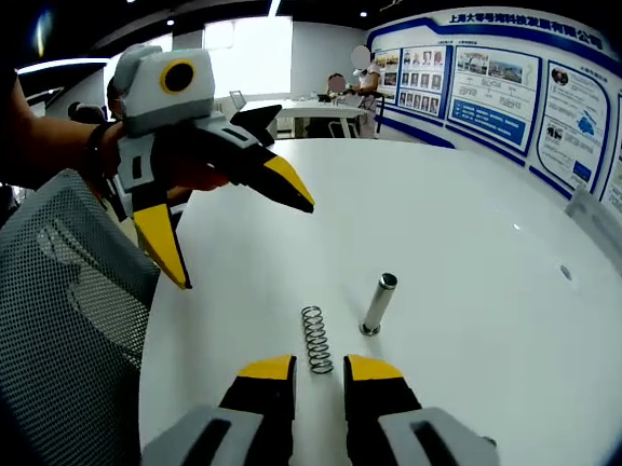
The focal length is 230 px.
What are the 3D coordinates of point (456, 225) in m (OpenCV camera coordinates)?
(0.216, -0.014, 0.291)

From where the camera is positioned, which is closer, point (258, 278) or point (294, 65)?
point (258, 278)

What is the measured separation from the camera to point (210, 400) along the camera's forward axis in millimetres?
111

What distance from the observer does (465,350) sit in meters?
0.138

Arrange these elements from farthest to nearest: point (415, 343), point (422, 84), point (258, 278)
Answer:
point (422, 84) > point (258, 278) > point (415, 343)

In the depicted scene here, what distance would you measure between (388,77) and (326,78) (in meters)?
1.239

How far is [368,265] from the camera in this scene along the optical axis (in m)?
0.222

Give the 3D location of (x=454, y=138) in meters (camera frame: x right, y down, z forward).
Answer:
(1.700, -1.181, 2.188)

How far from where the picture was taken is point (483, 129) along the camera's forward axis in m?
1.717

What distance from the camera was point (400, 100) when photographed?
303.3 cm

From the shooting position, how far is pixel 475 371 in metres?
0.120

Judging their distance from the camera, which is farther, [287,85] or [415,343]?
[287,85]

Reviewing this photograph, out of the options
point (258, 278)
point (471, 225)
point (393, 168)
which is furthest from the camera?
point (393, 168)

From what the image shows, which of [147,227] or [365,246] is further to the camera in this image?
[365,246]

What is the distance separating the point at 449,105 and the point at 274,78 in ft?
10.251

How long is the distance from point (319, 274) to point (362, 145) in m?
0.539

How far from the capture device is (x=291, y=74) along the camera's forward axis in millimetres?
3614

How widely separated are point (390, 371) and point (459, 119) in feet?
9.649

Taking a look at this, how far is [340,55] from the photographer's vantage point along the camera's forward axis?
11.507ft

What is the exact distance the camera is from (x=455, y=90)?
191.4 centimetres

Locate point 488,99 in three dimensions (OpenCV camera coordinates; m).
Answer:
(1.794, -1.439, 1.503)

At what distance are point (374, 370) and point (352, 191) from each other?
311 millimetres

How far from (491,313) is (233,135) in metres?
0.289
